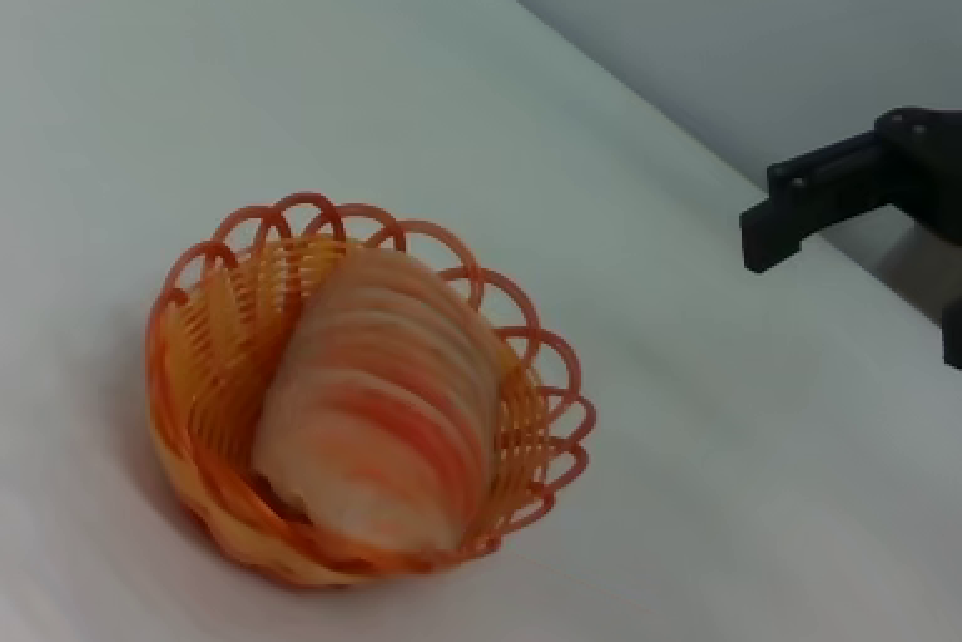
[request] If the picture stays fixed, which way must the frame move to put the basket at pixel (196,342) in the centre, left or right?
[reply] left
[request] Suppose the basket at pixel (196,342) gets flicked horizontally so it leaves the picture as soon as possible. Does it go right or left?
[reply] left
